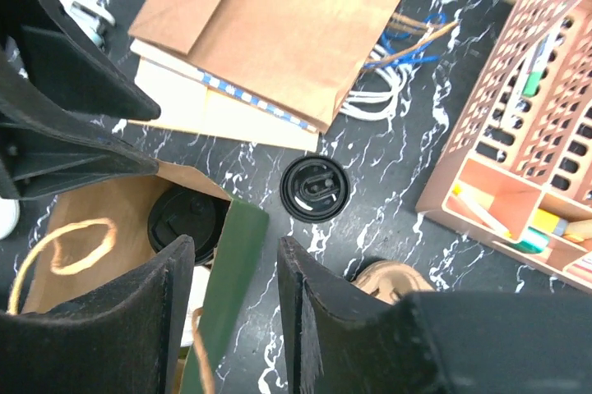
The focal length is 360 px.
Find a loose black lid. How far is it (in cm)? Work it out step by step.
Location: (316, 187)
Opposite edges: (307, 223), (322, 156)
Size in pixels = √((322 - 307)² + (223 - 156)²) = 69 px
Real size ≈ 8.7 cm
Distance = focal length · real size / size in pixels = 360 · 8.7 / 69 = 45.4 cm
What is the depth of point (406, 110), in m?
0.467
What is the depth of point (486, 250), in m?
0.445
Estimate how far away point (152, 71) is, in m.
0.504
